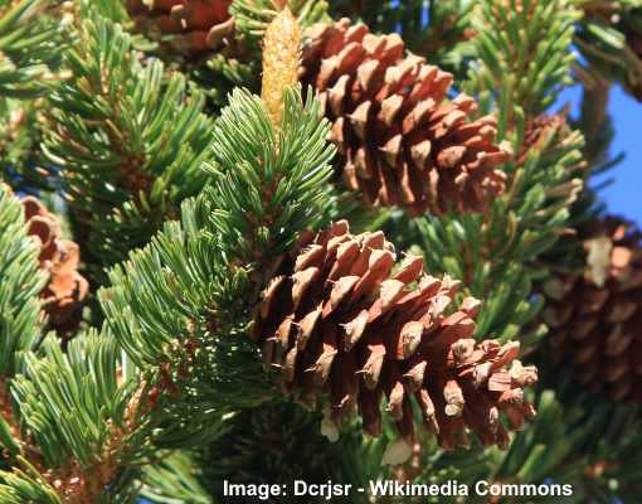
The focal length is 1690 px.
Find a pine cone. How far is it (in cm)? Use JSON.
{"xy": [385, 343], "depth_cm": 49.2}
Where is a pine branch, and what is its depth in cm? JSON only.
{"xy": [222, 262], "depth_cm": 49.6}
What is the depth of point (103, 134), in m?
0.576
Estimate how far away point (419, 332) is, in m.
0.484
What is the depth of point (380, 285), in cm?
49.3
